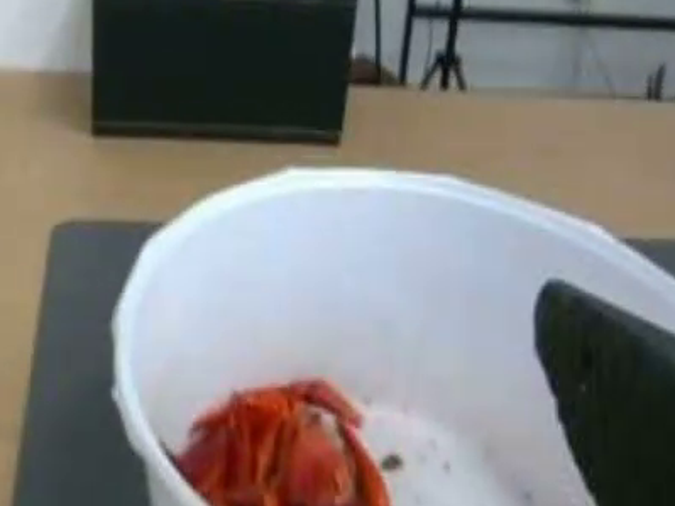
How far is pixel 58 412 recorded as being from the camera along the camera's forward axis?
39.1 cm

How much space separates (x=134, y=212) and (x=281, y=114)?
156 mm

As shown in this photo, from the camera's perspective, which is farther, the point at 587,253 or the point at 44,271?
the point at 44,271

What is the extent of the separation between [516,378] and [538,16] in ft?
9.905

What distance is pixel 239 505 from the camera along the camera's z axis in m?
0.324

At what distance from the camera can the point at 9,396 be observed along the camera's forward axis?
1.302ft

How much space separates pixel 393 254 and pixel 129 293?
0.147 meters

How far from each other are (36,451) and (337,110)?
1.215ft

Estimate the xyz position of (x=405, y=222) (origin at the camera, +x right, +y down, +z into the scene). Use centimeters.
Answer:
(2.9, -1.0, 40.2)

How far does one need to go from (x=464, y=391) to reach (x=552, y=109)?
45.7 centimetres

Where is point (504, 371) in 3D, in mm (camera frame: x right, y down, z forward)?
(73, 41, 397)

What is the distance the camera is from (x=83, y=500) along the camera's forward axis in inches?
13.87

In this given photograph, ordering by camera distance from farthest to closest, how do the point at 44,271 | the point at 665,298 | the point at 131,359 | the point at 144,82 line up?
the point at 144,82, the point at 44,271, the point at 665,298, the point at 131,359

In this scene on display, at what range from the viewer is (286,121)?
2.194ft

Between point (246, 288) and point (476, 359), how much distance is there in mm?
111

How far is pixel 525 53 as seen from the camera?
130.81 inches

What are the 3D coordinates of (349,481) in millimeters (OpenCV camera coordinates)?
(4, 70, 340)

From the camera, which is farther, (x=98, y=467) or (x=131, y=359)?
(x=98, y=467)

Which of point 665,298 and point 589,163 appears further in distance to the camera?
point 589,163

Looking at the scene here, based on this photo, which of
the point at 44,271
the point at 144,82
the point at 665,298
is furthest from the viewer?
the point at 144,82

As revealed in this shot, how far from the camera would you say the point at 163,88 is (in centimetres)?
63.3

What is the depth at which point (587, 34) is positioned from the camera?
10.961 ft

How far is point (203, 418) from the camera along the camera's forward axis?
355 mm
